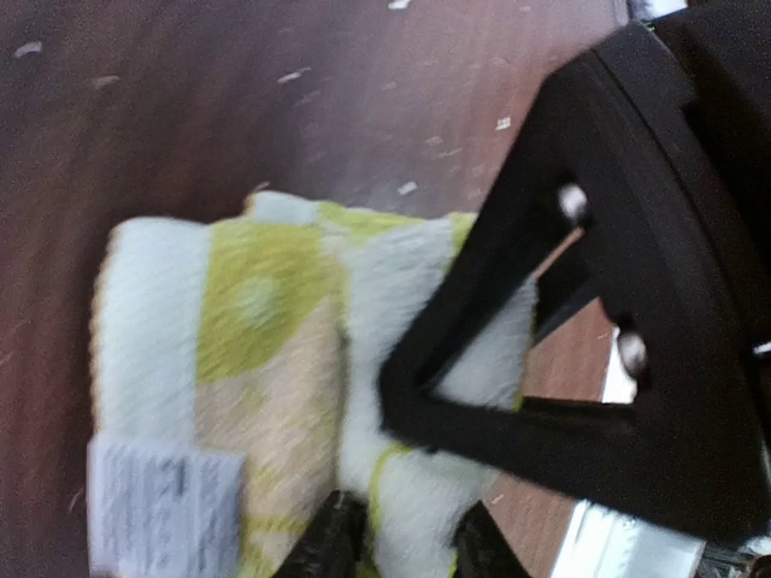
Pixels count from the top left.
How big is the sideways gap from the hand to the white care label, and which way?
left: 5.1 cm
